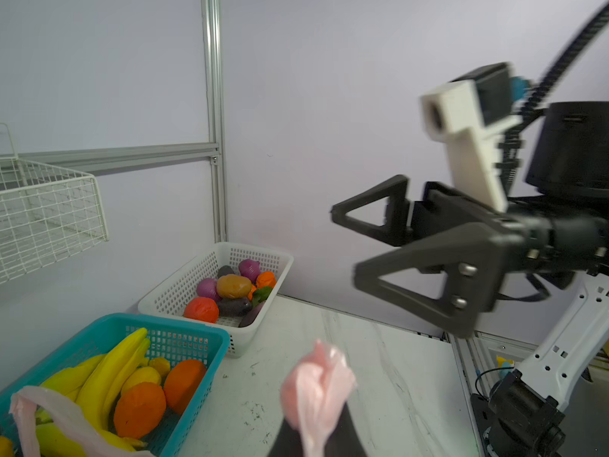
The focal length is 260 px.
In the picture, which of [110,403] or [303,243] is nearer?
[110,403]

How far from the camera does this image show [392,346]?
638mm

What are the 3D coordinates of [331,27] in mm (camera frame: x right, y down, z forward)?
(64, -434, 586)

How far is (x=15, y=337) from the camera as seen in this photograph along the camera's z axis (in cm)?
43.1

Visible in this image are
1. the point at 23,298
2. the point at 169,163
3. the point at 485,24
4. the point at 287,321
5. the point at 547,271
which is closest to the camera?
the point at 547,271

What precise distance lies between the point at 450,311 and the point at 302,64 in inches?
25.58

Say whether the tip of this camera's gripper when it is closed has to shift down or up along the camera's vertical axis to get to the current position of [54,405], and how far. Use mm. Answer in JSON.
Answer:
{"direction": "down", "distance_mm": 146}

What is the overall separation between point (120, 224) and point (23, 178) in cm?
18.4

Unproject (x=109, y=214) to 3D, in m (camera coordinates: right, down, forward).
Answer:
(-0.381, -0.025, 0.531)

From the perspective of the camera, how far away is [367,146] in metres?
0.641

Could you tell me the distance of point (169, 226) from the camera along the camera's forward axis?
67.4 cm

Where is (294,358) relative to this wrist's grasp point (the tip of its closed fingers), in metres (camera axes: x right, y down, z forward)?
(-0.026, 0.228, 0.498)

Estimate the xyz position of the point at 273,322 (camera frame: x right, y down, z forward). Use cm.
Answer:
(-8.1, 23.4, 69.5)

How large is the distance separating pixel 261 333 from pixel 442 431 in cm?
42.3

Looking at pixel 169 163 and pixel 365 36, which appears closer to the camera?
pixel 365 36

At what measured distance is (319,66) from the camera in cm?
62.0

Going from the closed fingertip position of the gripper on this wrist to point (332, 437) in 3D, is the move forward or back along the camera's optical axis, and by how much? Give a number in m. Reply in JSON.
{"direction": "back", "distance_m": 0.034}

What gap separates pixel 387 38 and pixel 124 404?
0.804 metres

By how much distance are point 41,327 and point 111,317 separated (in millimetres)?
92

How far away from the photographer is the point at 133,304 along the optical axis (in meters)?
0.614

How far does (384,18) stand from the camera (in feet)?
1.789

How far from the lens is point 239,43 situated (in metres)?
0.667

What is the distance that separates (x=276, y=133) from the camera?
71.1 centimetres

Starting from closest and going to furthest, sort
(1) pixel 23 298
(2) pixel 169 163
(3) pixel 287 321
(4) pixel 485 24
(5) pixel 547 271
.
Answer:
(5) pixel 547 271 → (1) pixel 23 298 → (4) pixel 485 24 → (2) pixel 169 163 → (3) pixel 287 321

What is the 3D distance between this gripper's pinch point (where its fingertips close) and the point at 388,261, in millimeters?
78

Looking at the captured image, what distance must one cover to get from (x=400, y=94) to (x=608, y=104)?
479 millimetres

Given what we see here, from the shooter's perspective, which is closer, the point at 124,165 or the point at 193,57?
the point at 124,165
